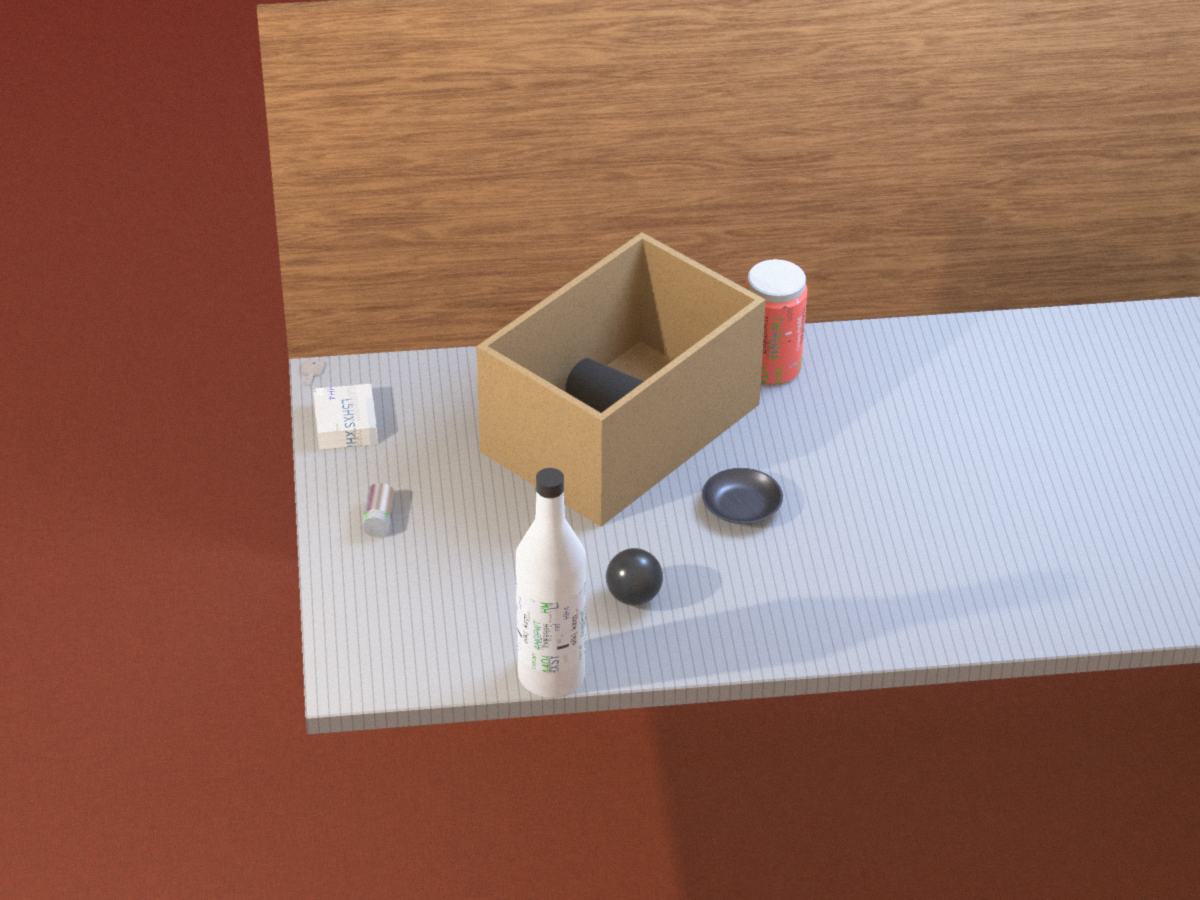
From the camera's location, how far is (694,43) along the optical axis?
3699mm

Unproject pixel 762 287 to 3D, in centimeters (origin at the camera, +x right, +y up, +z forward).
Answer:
(20.1, 20.1, 341.4)

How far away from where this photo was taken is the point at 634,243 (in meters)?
3.443

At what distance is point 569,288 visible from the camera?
11.075 feet

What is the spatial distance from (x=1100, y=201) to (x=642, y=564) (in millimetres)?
1144

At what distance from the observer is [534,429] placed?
10.824 ft

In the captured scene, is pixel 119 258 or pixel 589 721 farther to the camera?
pixel 119 258

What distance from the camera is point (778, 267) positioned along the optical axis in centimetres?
344.3

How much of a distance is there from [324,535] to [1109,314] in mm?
1082

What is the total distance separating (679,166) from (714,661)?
0.936m

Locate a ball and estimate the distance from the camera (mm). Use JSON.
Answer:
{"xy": [634, 576], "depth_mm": 3165}

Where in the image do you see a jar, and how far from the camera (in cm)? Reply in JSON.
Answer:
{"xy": [780, 317], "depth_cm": 342.4}

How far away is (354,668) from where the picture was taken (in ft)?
10.282

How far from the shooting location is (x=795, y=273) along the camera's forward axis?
3435 mm

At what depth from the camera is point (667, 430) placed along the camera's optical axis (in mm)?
3325

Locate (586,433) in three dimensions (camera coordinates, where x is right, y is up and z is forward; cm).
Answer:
(-1.6, 1.9, 322.9)

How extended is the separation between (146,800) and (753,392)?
43.59 inches

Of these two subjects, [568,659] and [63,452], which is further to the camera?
[63,452]

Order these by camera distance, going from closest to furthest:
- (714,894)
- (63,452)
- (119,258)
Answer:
1. (714,894)
2. (63,452)
3. (119,258)
